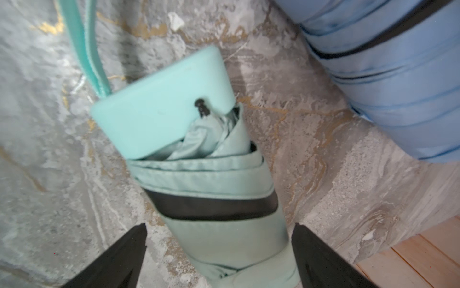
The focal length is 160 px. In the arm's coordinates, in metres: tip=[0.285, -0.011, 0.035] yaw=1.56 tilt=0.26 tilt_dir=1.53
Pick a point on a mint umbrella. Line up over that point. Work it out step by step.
Mint umbrella: at (212, 174)
Where the gripper would land: (221, 233)
Error right in the image: about -0.007 m
Error up in the image: about 0.049 m
Image right, in the arm's axes = (cos(yaw), sin(yaw)) = (cos(1.56), sin(1.56)) = (0.011, 1.000)
Image up, in the arm's axes = (-sin(yaw), cos(yaw)) = (-1.000, 0.011)
Move = error right * image right + error up * image up = -0.007 * (0.011, 1.000) + 0.049 * (-1.000, 0.011) = (-0.049, -0.006) m
Target = tip + move = (0.285, -0.011) + (-0.049, -0.006) = (0.236, -0.017) m
Distance to move = sqrt((-0.049)^2 + (-0.006)^2) = 0.049 m
Lined up before the move (within 0.02 m)? 0.049 >= 0.02, so no
